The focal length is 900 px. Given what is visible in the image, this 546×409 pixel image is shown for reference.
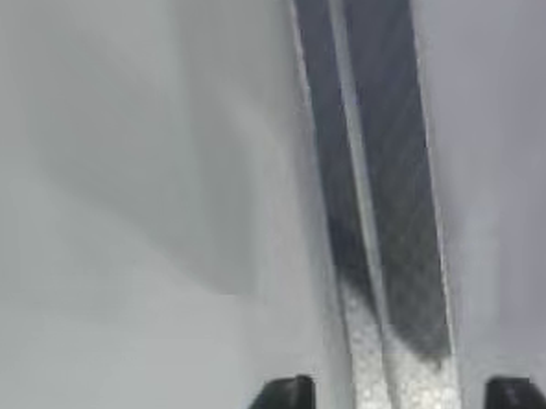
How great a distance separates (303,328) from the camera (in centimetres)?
13.9

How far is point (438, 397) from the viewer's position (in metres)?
0.141

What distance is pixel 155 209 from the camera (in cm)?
13.2

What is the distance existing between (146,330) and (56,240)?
0.019 m

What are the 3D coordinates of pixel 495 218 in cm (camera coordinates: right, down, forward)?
(3.3, 0.2, 13.2)

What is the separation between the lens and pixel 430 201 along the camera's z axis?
0.430 feet

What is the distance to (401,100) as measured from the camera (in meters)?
0.126

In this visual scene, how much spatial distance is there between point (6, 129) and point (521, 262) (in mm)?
76

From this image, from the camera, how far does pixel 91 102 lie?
0.416ft

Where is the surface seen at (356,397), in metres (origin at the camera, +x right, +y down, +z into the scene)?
(0.013, 0.030, 0.141)

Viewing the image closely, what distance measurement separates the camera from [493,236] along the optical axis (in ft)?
0.436

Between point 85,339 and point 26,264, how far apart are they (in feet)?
0.046

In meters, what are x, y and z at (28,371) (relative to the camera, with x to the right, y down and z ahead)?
(-0.035, 0.024, 0.139)

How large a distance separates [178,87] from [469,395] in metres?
0.065

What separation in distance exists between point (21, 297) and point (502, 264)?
2.77 inches

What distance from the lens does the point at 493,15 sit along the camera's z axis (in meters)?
0.123

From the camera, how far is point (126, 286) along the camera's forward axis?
0.135 metres
